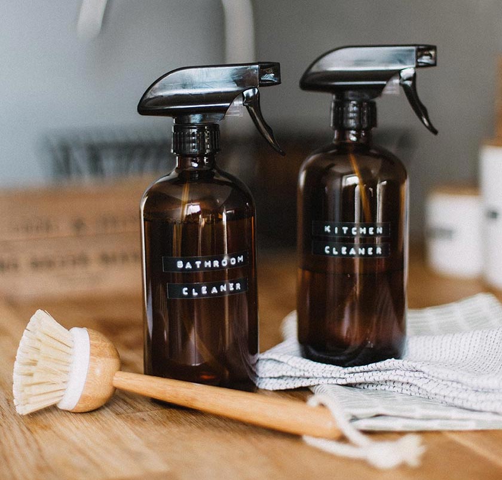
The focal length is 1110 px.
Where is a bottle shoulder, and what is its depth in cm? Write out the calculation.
Pixel: (196, 193)
Edge pixels: (143, 194), (250, 193)
Size in pixels = sqrt((250 - 143)**2 + (194 - 193)**2) = 107 px
Real size ~ 6.9 cm
Depth = focal length * real size / size in pixels = 1110 * 6.9 / 107 = 71.6 cm
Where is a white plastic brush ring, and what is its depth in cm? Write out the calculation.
Pixel: (77, 369)
Edge pixels: (69, 409), (84, 328)
Size in pixels = sqrt((84 - 69)**2 + (409 - 328)**2) = 82 px
Real size ~ 5.2 cm
Depth = focal length * real size / size in pixels = 1110 * 5.2 / 82 = 70.4 cm
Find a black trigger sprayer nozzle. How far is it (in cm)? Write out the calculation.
Pixel: (370, 73)
Edge pixels: (303, 73), (435, 65)
Size in pixels = sqrt((435 - 303)**2 + (73 - 65)**2) = 132 px
Real size ~ 9.0 cm
Depth = focal length * real size / size in pixels = 1110 * 9.0 / 132 = 75.7 cm
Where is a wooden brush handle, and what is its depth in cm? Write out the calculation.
Pixel: (235, 405)
Edge pixels: (115, 378), (339, 430)
Size in pixels = sqrt((339 - 115)**2 + (430 - 378)**2) = 230 px
Real size ~ 14.1 cm
Depth = focal length * real size / size in pixels = 1110 * 14.1 / 230 = 68.0 cm
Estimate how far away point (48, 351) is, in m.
0.687
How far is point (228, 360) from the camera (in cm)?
72.7
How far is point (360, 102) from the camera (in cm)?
75.7
